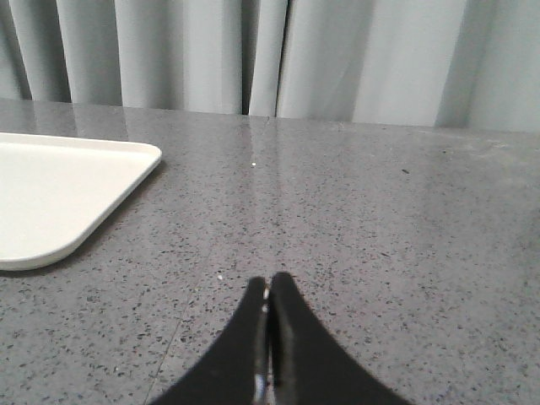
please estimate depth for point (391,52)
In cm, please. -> ~60.3 centimetres
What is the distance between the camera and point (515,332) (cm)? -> ~23.2 centimetres
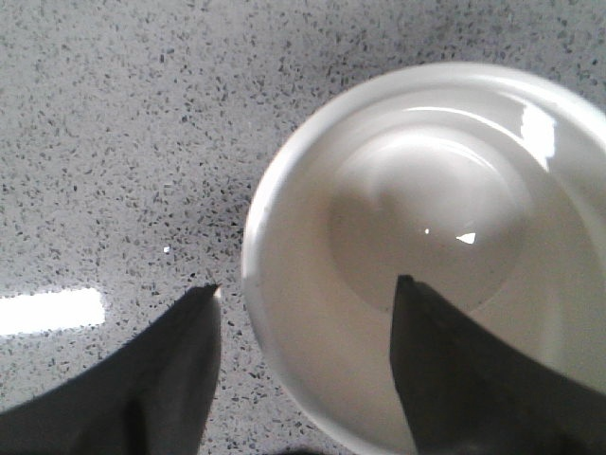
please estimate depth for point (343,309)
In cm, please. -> ~18.2 centimetres
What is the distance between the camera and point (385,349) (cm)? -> ~17.4 centimetres
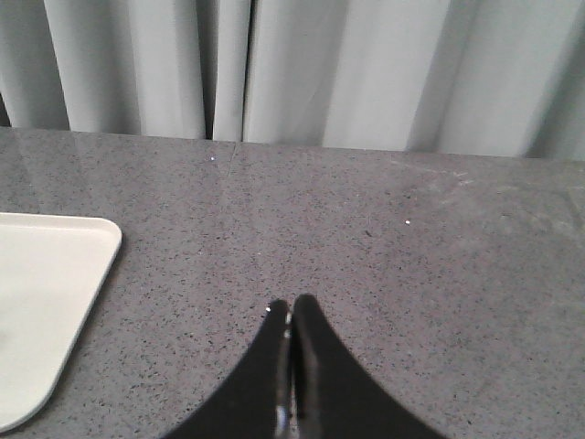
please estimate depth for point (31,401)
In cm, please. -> ~31.5 centimetres
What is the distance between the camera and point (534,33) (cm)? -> ~57.0 centimetres
